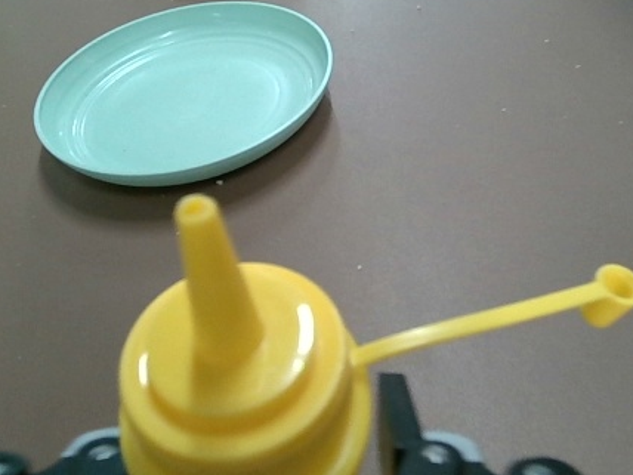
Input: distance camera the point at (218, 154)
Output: Around 34.9 centimeters.
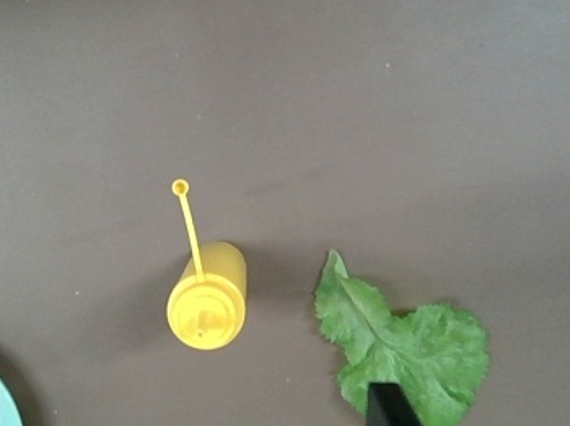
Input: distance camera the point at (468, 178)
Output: Around 52.5 centimeters.
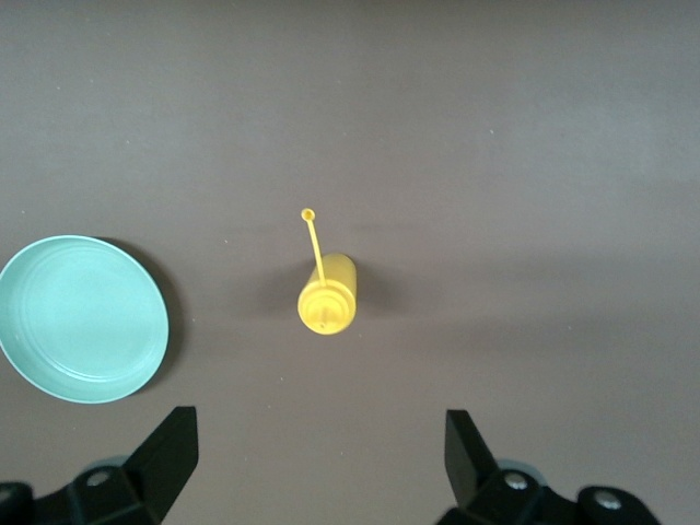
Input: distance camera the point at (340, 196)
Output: Around 46.8 centimeters.
